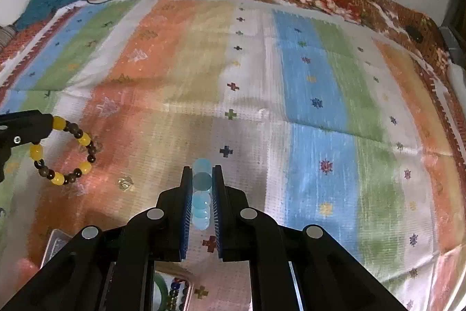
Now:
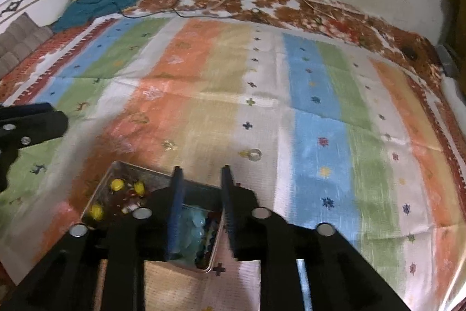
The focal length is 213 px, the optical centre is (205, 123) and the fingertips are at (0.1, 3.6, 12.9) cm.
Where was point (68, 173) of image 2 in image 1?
[23, 224]
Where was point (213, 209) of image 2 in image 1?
[180, 274]
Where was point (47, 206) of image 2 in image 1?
[11, 260]
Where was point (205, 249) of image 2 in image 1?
out of view
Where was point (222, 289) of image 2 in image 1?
out of view
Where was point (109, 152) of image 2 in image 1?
[59, 196]
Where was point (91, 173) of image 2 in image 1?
[43, 224]
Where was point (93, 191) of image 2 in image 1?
[45, 247]
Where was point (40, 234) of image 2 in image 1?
[10, 289]
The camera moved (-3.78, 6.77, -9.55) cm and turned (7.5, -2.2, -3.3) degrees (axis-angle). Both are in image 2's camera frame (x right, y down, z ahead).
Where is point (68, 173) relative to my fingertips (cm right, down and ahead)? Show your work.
Same point in image 1: (23, 224)
Lens distortion: too large to triangulate
Depth ≈ 27.2 cm
Right of the camera ≈ -21.2 cm
Down from the camera ≈ 7.8 cm
From the fingertips = (right, down, depth) - fingertips = (-21.2, 7.8, 27.2) - (0.1, 3.6, 12.9) = (-21.3, 4.2, 14.3) cm
If I closed now, would that point be between the fingertips? no
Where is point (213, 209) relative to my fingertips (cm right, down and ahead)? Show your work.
Same point in image 1: (180, 274)
Lens distortion: too large to triangulate
Depth ≈ 24.6 cm
Right of the camera ≈ 1.1 cm
Down from the camera ≈ 10.5 cm
From the fingertips = (right, down, depth) - fingertips = (1.1, 10.5, 24.6) - (0.1, 3.6, 12.9) = (1.0, 6.9, 11.7) cm
If I closed now, would that point be between the fingertips? no
